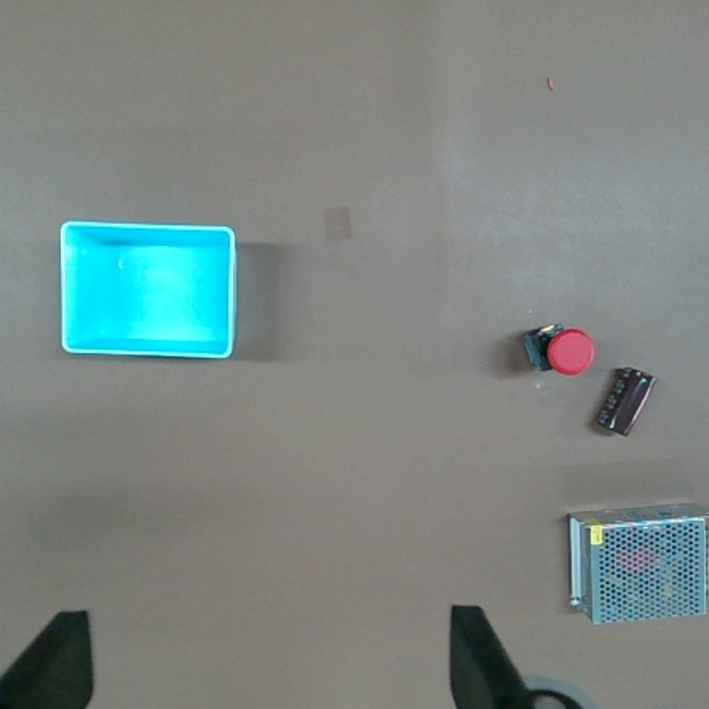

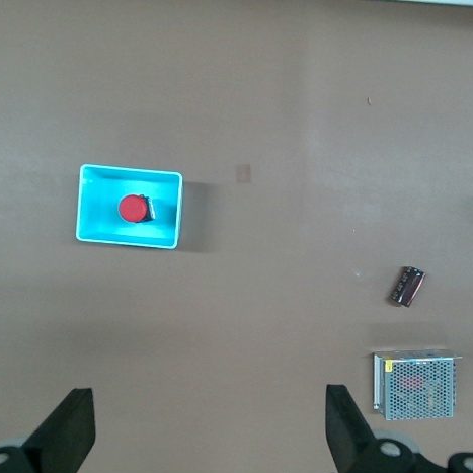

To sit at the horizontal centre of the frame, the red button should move right.
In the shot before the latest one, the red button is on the right.
